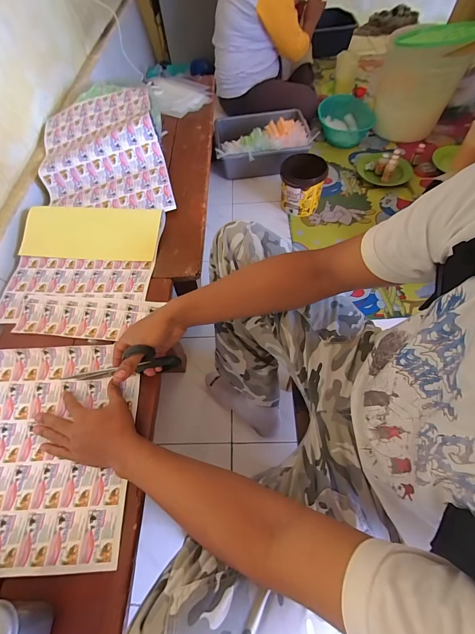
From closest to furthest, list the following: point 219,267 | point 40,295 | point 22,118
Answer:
1. point 219,267
2. point 40,295
3. point 22,118

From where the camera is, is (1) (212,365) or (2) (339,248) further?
(1) (212,365)

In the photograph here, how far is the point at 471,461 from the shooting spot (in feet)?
0.74

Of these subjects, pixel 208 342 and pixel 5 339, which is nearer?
pixel 5 339

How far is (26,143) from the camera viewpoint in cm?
86.0

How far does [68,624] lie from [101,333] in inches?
16.82

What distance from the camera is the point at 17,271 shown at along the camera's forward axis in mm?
699

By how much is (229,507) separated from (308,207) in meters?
1.06

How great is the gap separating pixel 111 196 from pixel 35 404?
533 millimetres

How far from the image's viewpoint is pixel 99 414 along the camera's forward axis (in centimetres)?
46.7

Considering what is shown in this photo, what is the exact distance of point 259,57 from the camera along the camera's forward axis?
57.74 inches

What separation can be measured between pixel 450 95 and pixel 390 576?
178.8 centimetres

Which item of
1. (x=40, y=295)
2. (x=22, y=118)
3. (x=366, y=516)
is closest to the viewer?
(x=366, y=516)

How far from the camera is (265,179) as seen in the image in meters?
1.32

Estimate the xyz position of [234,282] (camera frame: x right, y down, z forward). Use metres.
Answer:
(-0.005, -0.055, 0.474)

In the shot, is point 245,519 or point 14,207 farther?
point 14,207

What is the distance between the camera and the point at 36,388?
540 mm

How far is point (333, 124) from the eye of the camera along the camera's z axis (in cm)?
152.5

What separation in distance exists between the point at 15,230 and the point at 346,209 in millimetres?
1102

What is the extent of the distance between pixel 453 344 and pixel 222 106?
1741 millimetres

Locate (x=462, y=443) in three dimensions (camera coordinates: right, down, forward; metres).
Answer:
(0.181, 0.102, 0.241)

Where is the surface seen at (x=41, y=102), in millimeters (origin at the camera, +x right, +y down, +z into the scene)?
(-626, -686, 958)

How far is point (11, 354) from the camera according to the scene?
554 millimetres
